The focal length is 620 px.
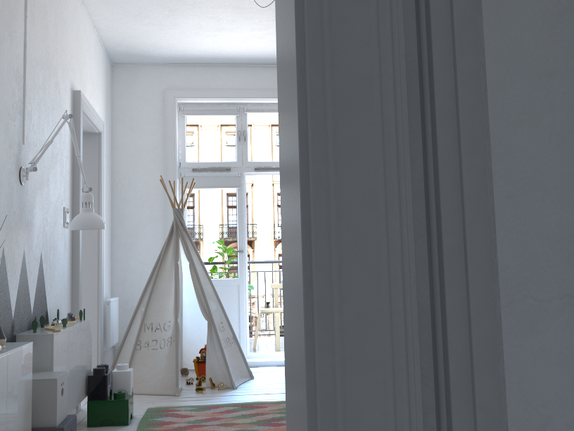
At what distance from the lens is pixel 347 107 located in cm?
67

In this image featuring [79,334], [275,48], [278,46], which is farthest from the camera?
[275,48]

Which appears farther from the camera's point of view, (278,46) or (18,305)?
(18,305)

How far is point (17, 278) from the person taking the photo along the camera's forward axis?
299 cm

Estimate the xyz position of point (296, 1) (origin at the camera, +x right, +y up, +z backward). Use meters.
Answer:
(0.01, 0.24, -0.70)

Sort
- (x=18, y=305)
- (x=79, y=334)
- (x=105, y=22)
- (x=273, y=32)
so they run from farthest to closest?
1. (x=273, y=32)
2. (x=105, y=22)
3. (x=79, y=334)
4. (x=18, y=305)

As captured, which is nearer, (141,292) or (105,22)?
(105,22)

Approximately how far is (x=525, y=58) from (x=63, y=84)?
3763 millimetres

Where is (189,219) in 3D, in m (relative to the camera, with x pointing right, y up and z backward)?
(-0.95, -0.04, -6.06)

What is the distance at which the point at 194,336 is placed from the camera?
555 centimetres

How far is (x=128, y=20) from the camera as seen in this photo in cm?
496

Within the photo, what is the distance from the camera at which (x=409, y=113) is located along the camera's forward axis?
0.73m

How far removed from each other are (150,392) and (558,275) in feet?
14.3

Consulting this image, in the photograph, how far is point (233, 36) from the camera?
17.7 ft

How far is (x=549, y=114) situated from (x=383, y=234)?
0.22 m

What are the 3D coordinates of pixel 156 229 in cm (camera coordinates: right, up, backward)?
(-124, -13, -588)

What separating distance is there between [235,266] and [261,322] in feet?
73.5

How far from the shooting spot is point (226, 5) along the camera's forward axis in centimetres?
475

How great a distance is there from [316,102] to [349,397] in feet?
1.01

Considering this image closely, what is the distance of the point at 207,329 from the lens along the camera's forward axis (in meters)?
5.51

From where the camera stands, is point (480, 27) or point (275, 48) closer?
point (480, 27)

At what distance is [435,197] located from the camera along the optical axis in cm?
70

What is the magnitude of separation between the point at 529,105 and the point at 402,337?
0.94 ft
